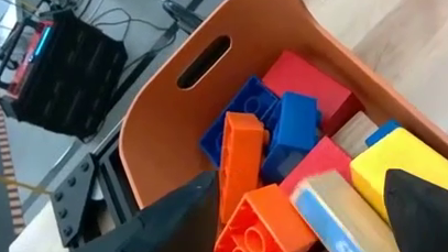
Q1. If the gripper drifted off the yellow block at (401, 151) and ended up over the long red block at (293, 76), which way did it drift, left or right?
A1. Left.

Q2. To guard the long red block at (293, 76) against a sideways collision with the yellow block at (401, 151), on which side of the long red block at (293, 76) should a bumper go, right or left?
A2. Right.

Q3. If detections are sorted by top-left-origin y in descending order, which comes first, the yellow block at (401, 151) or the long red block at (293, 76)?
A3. The yellow block.

